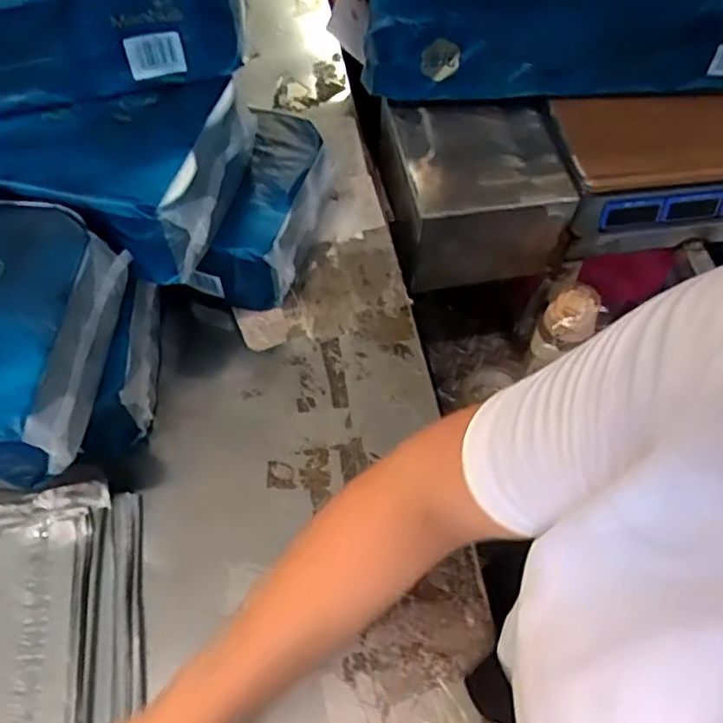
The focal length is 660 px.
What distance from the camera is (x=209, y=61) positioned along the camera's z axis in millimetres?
634

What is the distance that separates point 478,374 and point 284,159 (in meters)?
0.481

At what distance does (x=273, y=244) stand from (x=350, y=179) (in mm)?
219

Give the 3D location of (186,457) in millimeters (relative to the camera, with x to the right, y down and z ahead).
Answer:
(-182, 100, 685)

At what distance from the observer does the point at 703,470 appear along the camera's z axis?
225 millimetres

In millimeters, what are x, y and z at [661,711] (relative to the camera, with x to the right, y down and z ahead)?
(116, 135, 254)

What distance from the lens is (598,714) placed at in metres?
0.275

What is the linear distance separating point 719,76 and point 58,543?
3.248 ft

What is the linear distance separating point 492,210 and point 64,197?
1.560ft

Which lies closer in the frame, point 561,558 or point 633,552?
point 633,552

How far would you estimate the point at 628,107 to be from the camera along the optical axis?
0.894 m

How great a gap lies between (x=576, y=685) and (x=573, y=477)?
90 millimetres

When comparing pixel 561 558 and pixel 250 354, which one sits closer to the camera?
pixel 561 558

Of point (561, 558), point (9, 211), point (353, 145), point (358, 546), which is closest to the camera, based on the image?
point (561, 558)

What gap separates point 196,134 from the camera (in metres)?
0.626

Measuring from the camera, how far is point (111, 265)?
596 mm

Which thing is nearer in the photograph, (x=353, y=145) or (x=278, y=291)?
(x=278, y=291)

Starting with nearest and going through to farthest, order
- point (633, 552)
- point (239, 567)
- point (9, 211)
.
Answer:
1. point (633, 552)
2. point (9, 211)
3. point (239, 567)

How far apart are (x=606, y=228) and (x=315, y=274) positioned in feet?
1.262

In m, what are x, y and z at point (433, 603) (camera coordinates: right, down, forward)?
(0.067, 0.226, 0.612)

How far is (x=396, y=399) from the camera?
0.720 metres

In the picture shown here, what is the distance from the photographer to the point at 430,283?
0.882 metres

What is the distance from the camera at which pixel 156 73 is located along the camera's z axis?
633mm
